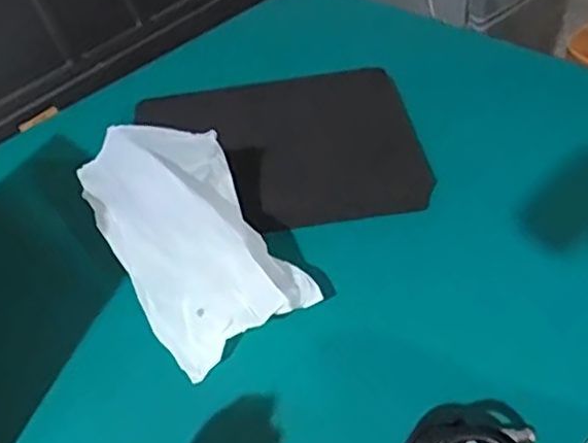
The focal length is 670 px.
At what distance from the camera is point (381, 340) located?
49.5 cm

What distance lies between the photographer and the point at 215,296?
454 millimetres

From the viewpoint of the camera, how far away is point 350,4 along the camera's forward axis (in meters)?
0.838

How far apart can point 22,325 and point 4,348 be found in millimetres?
23

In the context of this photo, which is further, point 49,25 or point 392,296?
point 49,25

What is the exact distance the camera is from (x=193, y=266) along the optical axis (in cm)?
45.9

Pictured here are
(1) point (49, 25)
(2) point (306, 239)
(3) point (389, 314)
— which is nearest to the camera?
(3) point (389, 314)

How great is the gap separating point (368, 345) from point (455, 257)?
101 mm

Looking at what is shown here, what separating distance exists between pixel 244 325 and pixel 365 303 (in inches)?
4.12

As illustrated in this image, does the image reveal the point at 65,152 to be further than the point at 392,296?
Yes

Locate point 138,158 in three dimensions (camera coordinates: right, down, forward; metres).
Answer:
(-0.105, -0.043, 0.451)

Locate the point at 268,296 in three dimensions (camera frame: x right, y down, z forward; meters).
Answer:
(-0.017, 0.050, 0.450)

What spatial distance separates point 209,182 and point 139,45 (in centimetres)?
63.1

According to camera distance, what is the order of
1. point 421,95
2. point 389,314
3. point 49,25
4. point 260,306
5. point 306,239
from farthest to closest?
point 49,25 → point 421,95 → point 306,239 → point 389,314 → point 260,306

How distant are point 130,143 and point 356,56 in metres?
0.457

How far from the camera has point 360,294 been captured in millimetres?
520

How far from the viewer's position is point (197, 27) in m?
1.090

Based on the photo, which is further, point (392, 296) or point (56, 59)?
point (56, 59)

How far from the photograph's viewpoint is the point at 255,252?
50.4 cm

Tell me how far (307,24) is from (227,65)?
117 millimetres

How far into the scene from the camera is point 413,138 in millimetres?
609

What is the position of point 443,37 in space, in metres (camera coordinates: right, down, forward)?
(0.170, -0.210, 0.765)

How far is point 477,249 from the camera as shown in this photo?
1.736 feet
